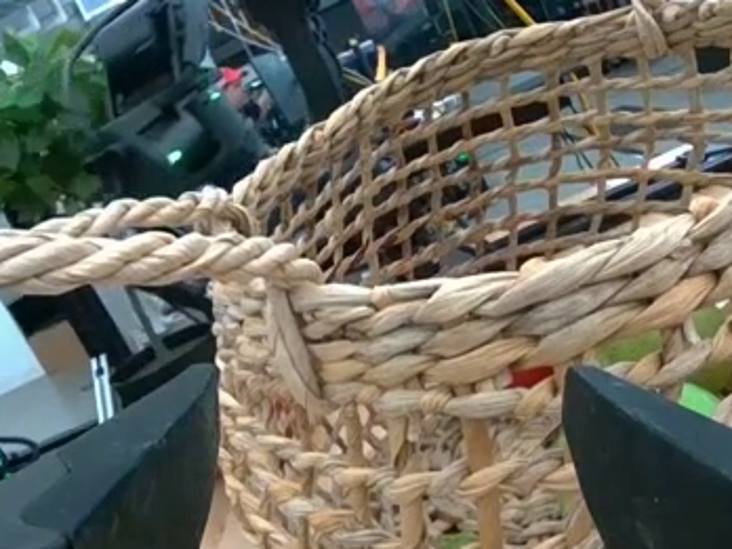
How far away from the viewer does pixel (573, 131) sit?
16 in
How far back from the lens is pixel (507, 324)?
6 in
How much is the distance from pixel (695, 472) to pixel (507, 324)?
3 in
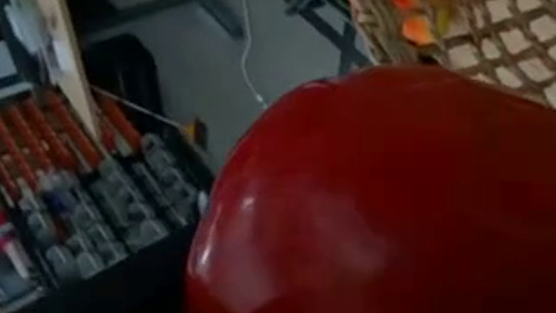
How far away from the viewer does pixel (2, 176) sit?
186 in
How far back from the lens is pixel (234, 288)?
3 in
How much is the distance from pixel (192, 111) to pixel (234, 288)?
171 in
